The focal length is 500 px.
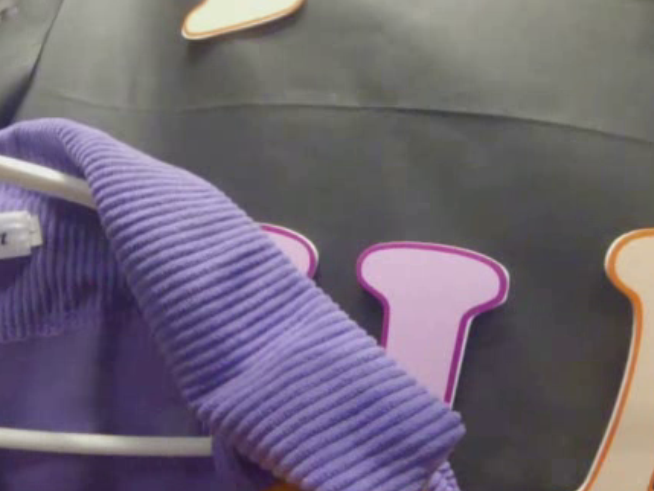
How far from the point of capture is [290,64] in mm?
479

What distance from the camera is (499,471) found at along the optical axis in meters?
0.353

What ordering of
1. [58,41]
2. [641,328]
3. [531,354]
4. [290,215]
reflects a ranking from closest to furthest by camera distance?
[641,328] < [531,354] < [290,215] < [58,41]

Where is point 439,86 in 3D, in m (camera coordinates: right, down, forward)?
(0.104, -0.168, 0.421)

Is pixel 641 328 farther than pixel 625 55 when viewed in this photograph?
No

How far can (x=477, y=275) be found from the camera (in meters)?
0.373

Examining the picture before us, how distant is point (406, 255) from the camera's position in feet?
1.303

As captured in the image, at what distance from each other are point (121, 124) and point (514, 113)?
17.51 inches

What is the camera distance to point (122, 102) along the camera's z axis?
55.0 centimetres

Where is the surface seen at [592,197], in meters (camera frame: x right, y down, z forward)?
(0.216, -0.046, 0.354)

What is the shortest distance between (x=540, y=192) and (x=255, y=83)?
0.315 m

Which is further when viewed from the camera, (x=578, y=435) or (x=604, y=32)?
(x=604, y=32)

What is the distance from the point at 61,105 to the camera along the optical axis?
550 mm

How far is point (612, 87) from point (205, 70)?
1.420 ft

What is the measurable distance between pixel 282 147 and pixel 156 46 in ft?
0.905

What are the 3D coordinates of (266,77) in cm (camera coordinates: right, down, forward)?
(-6.5, -20.3, 48.7)

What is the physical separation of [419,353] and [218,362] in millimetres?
301

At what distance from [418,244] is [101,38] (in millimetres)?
538

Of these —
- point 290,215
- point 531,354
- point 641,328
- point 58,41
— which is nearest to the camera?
point 641,328

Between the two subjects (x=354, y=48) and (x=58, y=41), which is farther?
(x=58, y=41)

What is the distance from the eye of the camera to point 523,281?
367 millimetres

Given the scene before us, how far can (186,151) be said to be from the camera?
50.6 centimetres

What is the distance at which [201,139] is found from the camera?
1.646 ft
